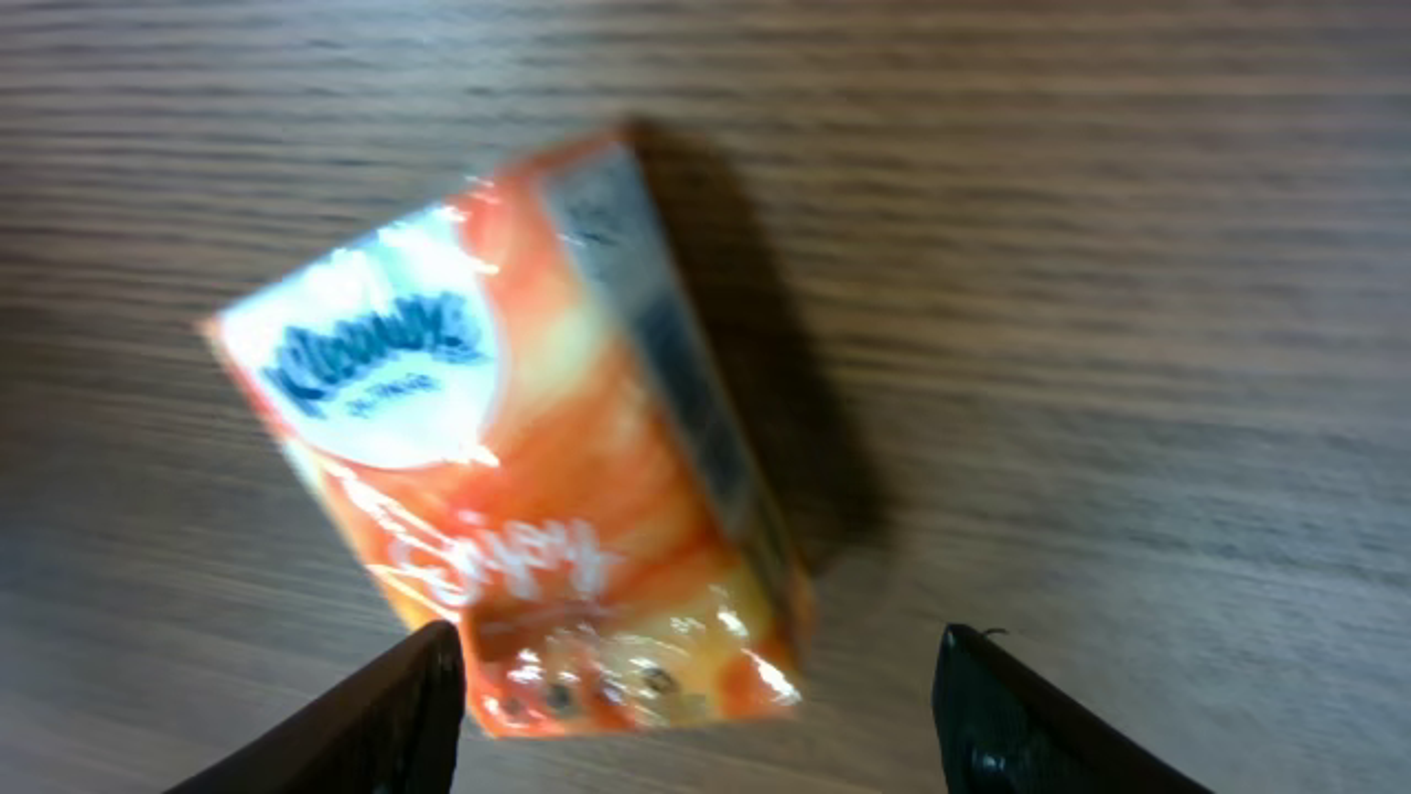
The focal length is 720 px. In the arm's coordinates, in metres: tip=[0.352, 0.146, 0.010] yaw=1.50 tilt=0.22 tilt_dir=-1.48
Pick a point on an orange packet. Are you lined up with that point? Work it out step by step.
Orange packet: at (472, 371)
Going straight down, the gripper lands at: (697, 658)
Offset right in the image ~ -0.025 m
Offset up in the image ~ 0.040 m
Image right, in the arm's axes = (cos(yaw), sin(yaw)) = (cos(1.50), sin(1.50)) = (0.071, 0.997)
Image up, in the arm's axes = (-sin(yaw), cos(yaw)) = (-0.997, 0.071)
Move = offset right * image right + offset up * image up = -0.025 * (0.071, 0.997) + 0.040 * (-0.997, 0.071) = (-0.042, -0.022) m
Target = tip + move = (0.352, 0.146) + (-0.042, -0.022) = (0.310, 0.124) m
Length of the move = sqrt((-0.042)**2 + (-0.022)**2) = 0.047 m
Lined up (within 0.02 m)? 0.047 >= 0.02, so no
